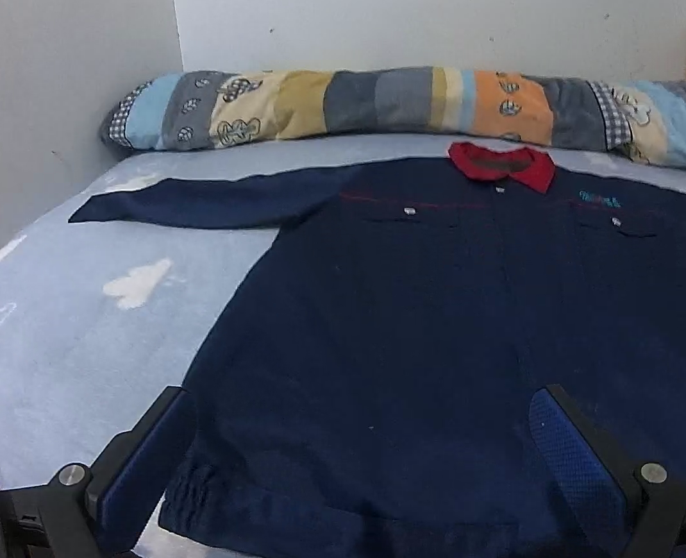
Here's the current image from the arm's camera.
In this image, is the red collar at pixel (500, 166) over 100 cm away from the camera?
No
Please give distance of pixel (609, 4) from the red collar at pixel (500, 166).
102.8 cm
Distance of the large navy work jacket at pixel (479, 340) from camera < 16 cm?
No
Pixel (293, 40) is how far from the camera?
114.0 cm
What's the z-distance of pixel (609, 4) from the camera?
86.2 cm
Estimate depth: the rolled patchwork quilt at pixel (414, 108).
73.3 cm
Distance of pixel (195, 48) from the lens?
118.5 cm
